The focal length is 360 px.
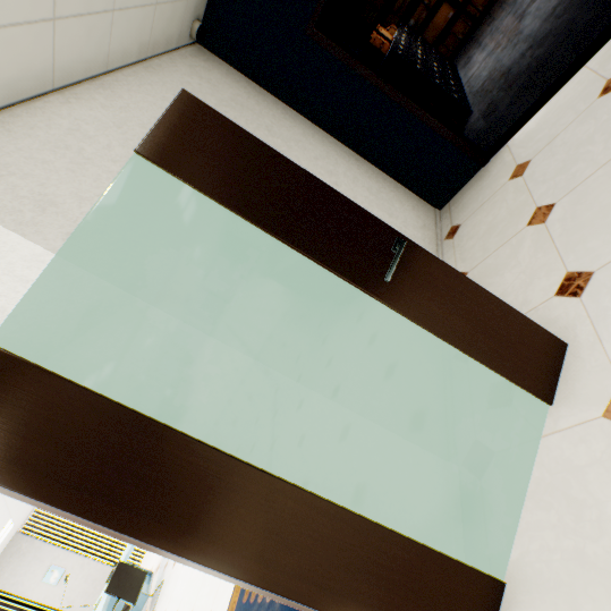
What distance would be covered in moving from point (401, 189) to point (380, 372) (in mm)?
2466

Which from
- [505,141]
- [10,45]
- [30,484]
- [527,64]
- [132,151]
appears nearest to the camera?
[30,484]

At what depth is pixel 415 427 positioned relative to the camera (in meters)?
2.03

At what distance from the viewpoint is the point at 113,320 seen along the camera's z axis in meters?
1.54

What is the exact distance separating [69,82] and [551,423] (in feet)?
10.6

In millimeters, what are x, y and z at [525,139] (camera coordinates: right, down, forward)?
(1938, -1460, 3145)

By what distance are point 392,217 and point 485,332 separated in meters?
2.01

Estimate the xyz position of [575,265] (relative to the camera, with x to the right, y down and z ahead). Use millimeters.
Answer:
(1484, -220, 1973)

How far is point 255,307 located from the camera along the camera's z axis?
1957mm

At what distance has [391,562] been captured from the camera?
1.35m

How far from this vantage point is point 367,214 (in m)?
1.54

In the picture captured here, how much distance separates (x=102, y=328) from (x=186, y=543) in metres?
0.87

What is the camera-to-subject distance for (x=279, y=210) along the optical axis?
142 cm

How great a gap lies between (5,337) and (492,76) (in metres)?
5.88

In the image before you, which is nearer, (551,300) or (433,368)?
(551,300)

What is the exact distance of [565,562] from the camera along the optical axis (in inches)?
52.7

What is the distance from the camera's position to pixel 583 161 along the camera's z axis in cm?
234

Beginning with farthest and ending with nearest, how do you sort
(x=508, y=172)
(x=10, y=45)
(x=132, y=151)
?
(x=508, y=172), (x=132, y=151), (x=10, y=45)

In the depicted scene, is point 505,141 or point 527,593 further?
point 505,141

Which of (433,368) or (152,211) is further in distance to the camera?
(433,368)

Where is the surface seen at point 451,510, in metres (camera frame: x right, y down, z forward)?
(0.73, 1.02, 1.82)

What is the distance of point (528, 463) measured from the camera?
165 cm

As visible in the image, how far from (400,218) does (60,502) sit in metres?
3.22
